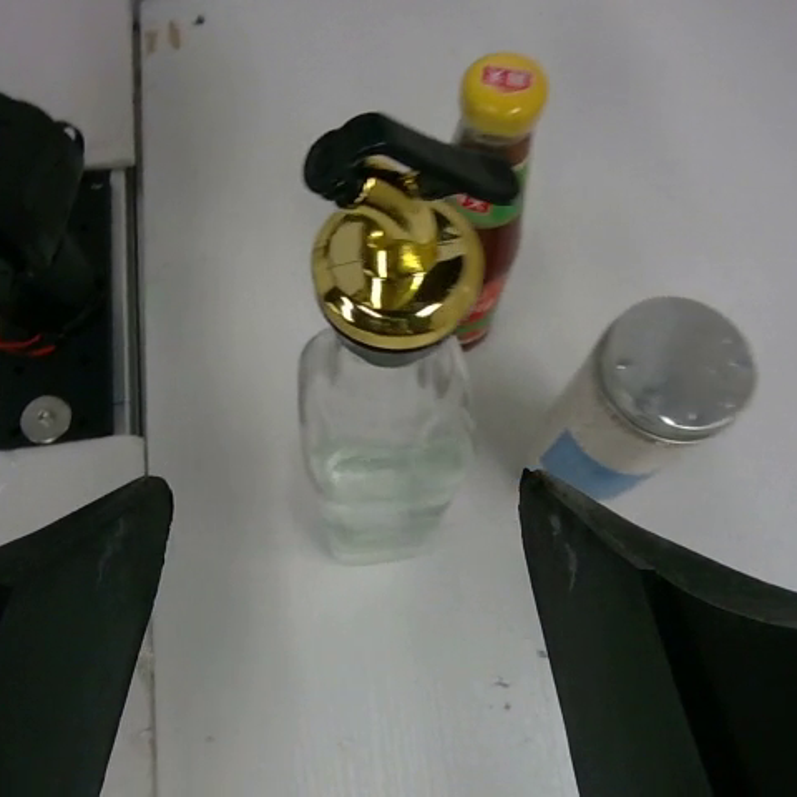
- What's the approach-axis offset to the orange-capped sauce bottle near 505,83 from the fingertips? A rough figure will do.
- Around 17 centimeters forward.
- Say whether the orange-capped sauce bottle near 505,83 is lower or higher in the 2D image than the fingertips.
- In the 2D image, the orange-capped sauce bottle near 505,83 appears higher than the fingertips.
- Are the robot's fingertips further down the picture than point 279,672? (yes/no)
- No.
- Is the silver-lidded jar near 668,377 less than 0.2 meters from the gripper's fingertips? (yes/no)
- Yes.
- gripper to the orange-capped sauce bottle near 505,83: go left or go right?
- Right for the orange-capped sauce bottle near 505,83.
